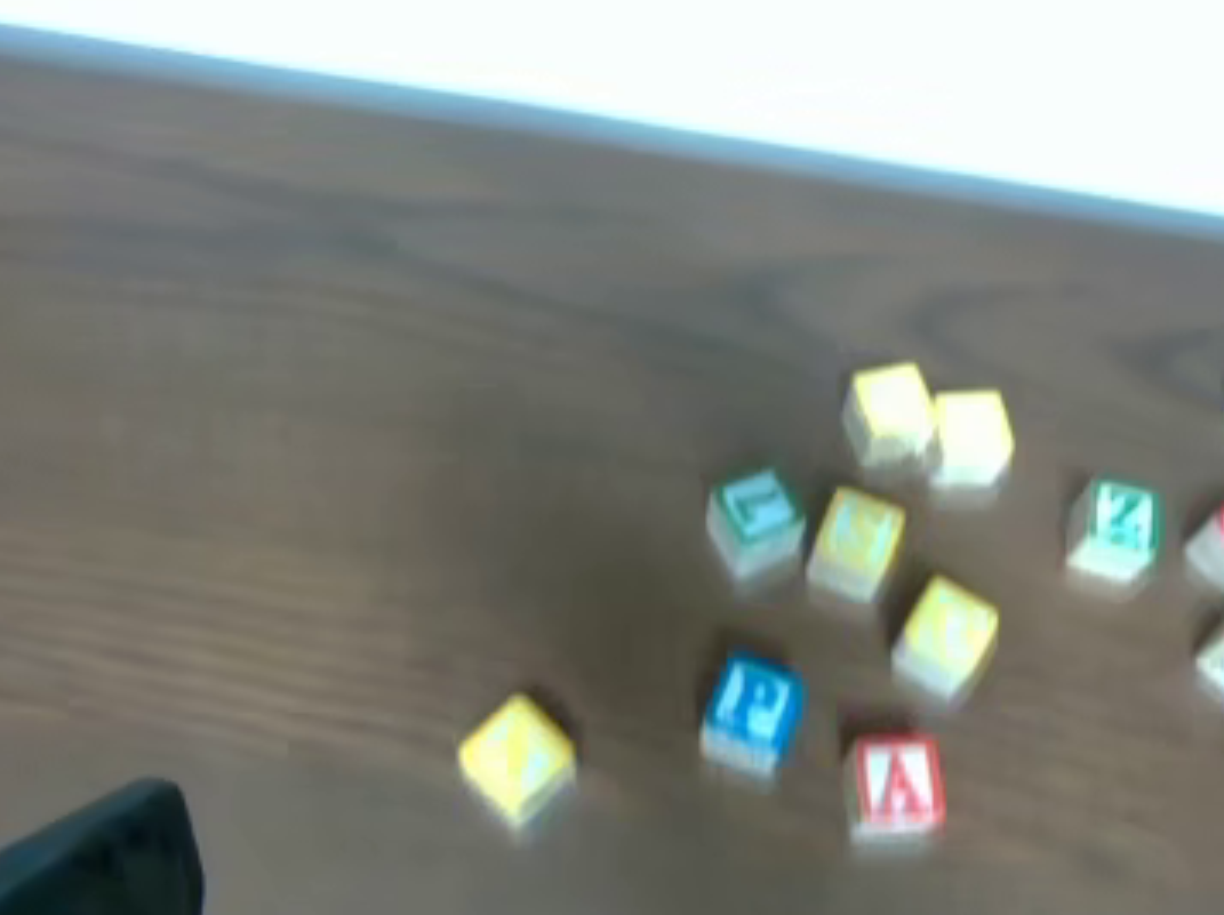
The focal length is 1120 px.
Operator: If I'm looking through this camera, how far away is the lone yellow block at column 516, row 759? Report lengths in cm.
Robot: about 38.9 centimeters
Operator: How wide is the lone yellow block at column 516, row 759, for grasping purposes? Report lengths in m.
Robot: about 0.034 meters
